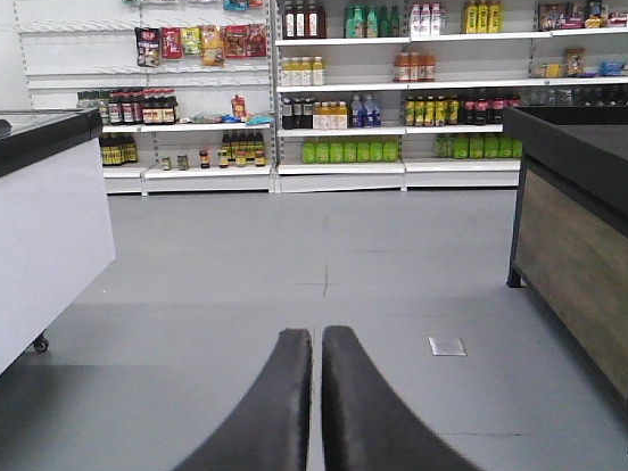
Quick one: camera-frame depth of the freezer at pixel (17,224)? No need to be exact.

1.4 m

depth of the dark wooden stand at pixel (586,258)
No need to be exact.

1.7 m

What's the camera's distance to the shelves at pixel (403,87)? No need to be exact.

3.8 m

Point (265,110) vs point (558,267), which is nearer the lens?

point (558,267)

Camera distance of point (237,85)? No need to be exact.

4.1 m

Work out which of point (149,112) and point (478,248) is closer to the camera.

point (478,248)

